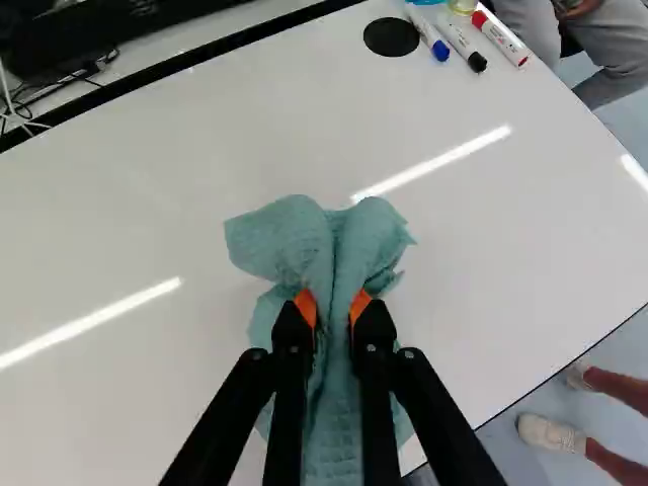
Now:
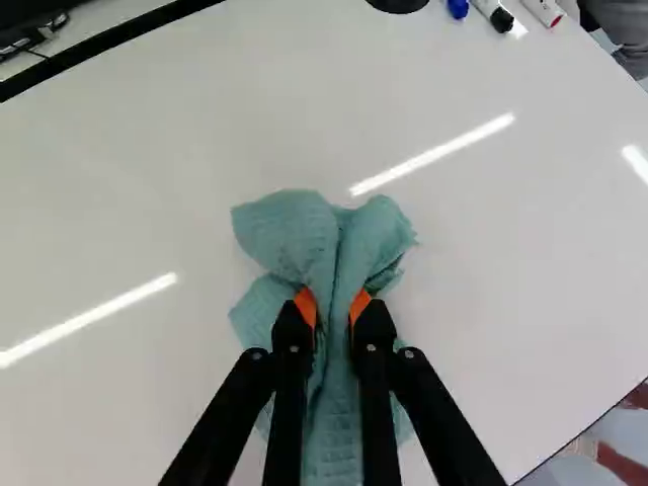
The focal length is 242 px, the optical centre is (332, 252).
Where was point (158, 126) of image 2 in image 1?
[202, 145]
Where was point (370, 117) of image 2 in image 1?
[370, 140]
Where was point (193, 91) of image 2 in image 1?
[229, 118]
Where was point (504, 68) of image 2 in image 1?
[479, 100]
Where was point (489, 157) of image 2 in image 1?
[465, 172]
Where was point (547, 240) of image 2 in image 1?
[510, 237]
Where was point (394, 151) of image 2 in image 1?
[390, 167]
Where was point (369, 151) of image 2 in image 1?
[370, 167]
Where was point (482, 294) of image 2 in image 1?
[458, 277]
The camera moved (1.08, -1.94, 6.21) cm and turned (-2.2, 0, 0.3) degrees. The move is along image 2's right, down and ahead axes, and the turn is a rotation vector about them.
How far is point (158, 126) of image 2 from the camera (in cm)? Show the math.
In image 1: (202, 145)
Lens distortion: small
With the camera's turn undone = (202, 145) rotated by (2.2, 0, -0.3) degrees = (199, 134)
Parallax in x = 199 - 158 = 41 px
Pixels from centre = 199 - 332 = -133 px
Depth = (focal length * move right - pixels from centre * move ahead) / parallax = (242 * 1.08 - (-133) * 6.21) / 41 = (261.36 - (-825.93)) / 41 = 1087.29 / 41 = 26.5 cm
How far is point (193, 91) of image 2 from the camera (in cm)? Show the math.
In image 1: (229, 118)
Lens distortion: small
With the camera's turn undone = (229, 118) rotated by (2.2, 0, -0.3) degrees = (226, 106)
Parallax in x = 226 - 193 = 33 px
Pixels from centre = 226 - 332 = -106 px
Depth = (focal length * move right - pixels from centre * move ahead) / parallax = (242 * 1.08 - (-106) * 6.21) / 33 = (261.36 - (-658.26)) / 33 = 919.62 / 33 = 27.9 cm
